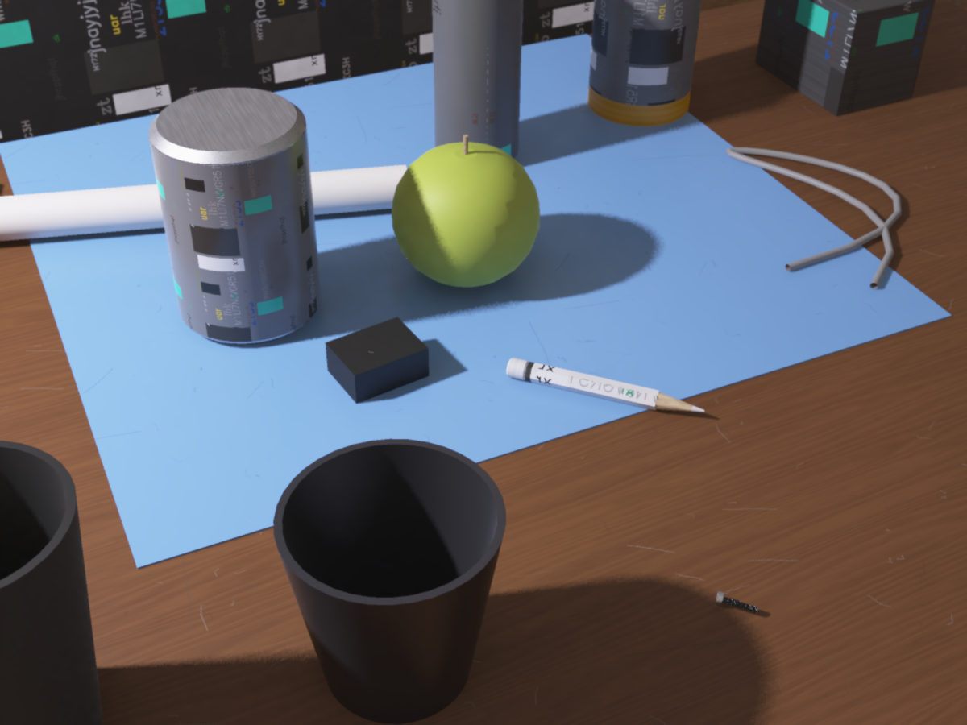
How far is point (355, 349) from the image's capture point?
0.598 metres

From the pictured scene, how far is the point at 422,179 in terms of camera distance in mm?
632

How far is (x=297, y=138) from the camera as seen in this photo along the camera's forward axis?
0.580 meters

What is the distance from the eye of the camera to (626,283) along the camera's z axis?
0.676 m

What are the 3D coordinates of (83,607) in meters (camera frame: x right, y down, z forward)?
(-0.132, 0.081, 0.407)

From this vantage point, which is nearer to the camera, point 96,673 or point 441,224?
point 96,673

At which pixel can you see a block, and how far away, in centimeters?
(377, 359), 59.2 centimeters

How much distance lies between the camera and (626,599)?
0.499m

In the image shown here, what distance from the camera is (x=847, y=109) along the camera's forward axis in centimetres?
83.7

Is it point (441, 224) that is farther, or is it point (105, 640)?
point (441, 224)

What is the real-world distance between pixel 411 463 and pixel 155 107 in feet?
2.719

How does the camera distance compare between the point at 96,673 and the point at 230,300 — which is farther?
the point at 230,300

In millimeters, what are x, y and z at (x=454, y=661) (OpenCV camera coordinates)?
(-10, 105, 436)

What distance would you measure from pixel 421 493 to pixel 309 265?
0.199 metres

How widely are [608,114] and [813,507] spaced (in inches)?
14.53

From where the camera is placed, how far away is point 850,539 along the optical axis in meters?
0.527

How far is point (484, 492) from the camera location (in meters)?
0.440

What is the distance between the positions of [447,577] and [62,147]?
46.3 centimetres
